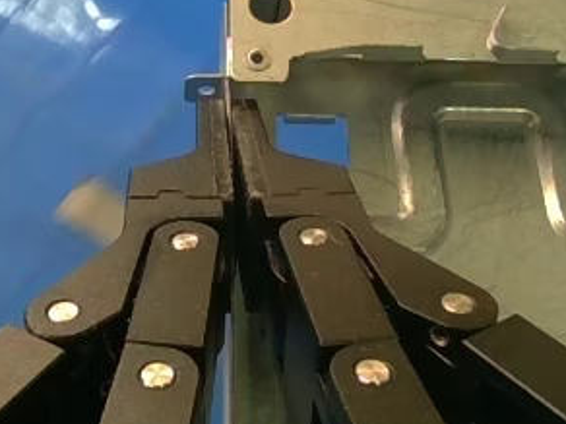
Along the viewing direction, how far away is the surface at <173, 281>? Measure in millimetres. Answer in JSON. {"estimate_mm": 108}
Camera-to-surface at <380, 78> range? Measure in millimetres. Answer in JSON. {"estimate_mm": 174}
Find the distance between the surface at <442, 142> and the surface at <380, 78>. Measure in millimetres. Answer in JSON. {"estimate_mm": 18}
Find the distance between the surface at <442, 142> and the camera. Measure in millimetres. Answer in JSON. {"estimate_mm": 175}
